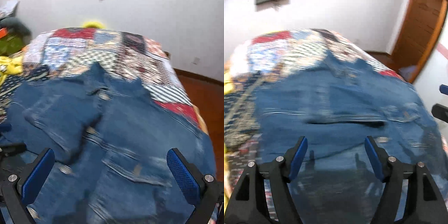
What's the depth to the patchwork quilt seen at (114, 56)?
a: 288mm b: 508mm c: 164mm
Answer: b
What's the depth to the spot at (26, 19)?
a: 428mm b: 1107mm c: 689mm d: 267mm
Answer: b
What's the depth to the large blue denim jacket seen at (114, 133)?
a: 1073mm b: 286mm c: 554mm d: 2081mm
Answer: b
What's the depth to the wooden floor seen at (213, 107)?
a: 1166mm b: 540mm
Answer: a
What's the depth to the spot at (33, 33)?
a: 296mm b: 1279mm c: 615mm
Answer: b
